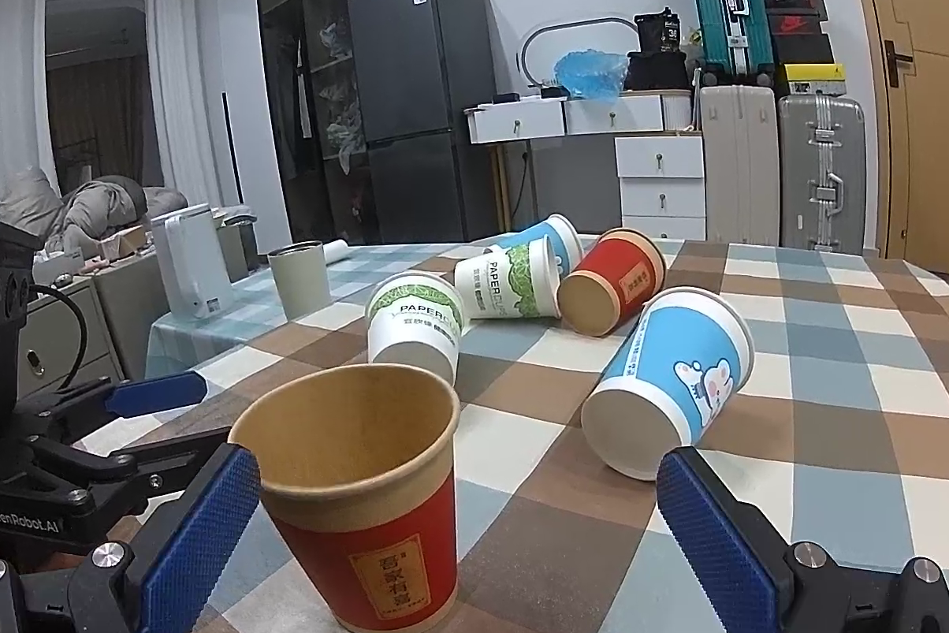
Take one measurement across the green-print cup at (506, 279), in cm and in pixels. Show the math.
Actual size ≈ 5.7 cm
Edge pixels: (506, 250), (508, 318)
Size in pixels = √((508 − 506)² + (318 − 250)²) = 68 px
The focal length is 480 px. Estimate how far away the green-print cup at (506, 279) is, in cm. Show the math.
Depth = focal length × actual size ÷ size in pixels = 480 × 5.7 ÷ 68 = 40.2 cm
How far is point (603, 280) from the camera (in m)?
0.349
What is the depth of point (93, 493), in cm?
11.0
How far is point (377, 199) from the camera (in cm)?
239.3
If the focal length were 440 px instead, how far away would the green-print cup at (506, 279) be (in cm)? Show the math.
Depth = focal length × actual size ÷ size in pixels = 440 × 5.7 ÷ 68 = 36.9 cm
